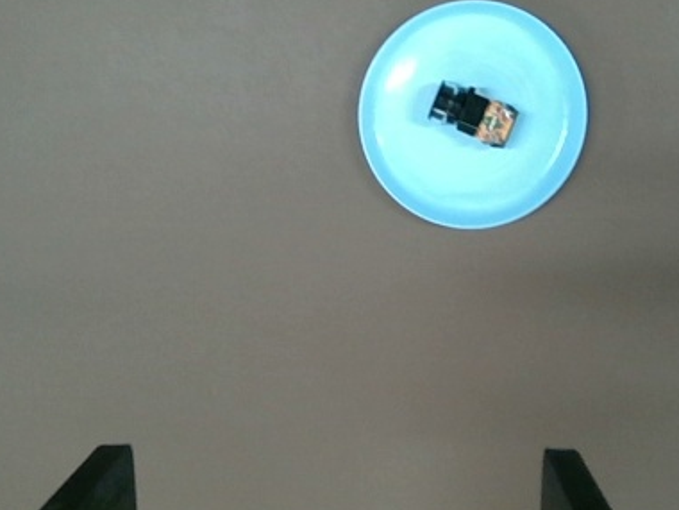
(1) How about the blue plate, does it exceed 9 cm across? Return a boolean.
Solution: True
